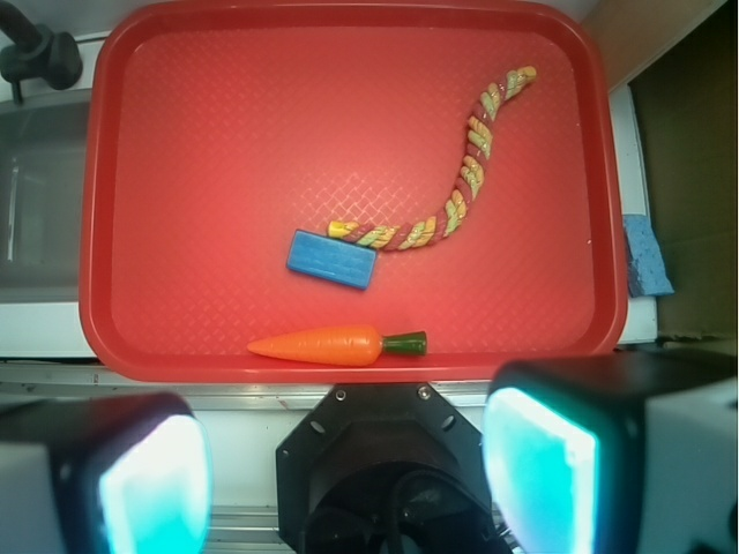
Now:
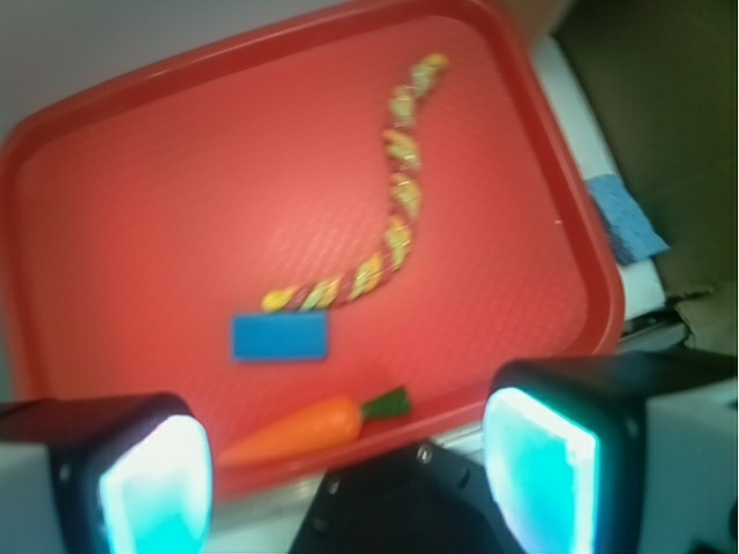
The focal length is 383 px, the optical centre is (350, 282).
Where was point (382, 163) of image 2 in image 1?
[459, 144]
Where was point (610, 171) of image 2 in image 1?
[645, 213]
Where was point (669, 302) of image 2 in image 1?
[659, 340]
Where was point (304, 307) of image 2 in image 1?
[359, 243]
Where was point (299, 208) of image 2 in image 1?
[378, 159]
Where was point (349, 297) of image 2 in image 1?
[399, 246]
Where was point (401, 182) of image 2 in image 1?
[471, 165]
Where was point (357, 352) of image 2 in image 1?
[391, 295]
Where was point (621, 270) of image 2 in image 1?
[629, 299]
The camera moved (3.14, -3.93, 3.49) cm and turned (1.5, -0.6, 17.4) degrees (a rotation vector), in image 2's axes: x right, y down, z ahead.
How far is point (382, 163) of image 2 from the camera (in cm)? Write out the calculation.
Same point in image 1: (459, 144)
Lens distortion: small
Corrected for the turn = (459, 144) rotated by (-1.5, 0.6, -17.4) degrees = (418, 128)
Disparity in x = 418 - 382 = 36 px
Pixels from centre = 418 - 350 = 68 px
Depth = (focal length * move right - pixels from centre * move ahead) / disparity = (383 * 3.14 - 68 * 3.49) / 36 = (1202.62 - 237.32) / 36 = 965.3 / 36 = 26.8 cm
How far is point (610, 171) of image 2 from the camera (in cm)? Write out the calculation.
Same point in image 1: (645, 213)
Lens distortion: too large to triangulate
Depth by eye ≈ 26.9 cm
